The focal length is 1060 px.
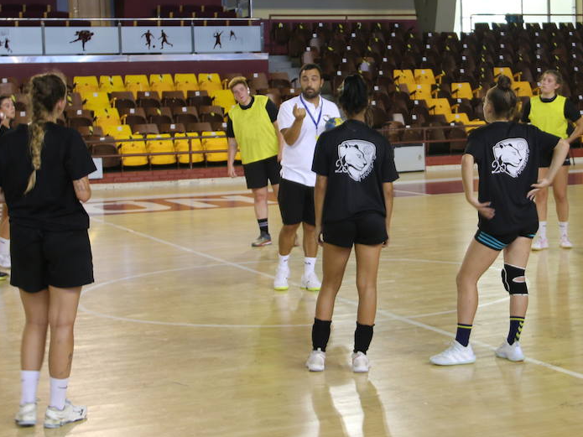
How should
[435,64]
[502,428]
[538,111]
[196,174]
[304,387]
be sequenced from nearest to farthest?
[502,428], [304,387], [538,111], [196,174], [435,64]

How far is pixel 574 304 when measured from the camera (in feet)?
26.8

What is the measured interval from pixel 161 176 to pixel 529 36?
12.6m

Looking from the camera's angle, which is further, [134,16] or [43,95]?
[134,16]

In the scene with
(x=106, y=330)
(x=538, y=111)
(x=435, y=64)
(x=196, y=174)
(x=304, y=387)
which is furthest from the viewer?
(x=435, y=64)

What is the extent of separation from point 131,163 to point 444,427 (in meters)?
16.0

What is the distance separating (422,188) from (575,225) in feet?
19.5

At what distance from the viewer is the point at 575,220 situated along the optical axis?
13303mm

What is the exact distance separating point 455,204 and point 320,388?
9.98 meters

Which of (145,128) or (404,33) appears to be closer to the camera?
(145,128)

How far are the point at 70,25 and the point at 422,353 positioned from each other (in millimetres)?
18542

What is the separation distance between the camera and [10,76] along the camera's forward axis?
2331cm

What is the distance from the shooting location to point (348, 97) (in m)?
6.05

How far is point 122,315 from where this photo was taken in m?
8.39

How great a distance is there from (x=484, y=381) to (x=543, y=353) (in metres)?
0.77

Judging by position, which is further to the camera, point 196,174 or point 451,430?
point 196,174

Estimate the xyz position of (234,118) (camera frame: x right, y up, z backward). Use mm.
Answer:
(-569, 1006, -10779)

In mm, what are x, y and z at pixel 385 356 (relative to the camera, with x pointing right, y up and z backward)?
(595, -873, -6749)

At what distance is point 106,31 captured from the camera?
23952 millimetres

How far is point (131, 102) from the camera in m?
22.2

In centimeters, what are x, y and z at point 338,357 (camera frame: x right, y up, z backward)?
(30, -88, -679)

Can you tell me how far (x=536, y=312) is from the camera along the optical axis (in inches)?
310

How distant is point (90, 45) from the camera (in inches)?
938
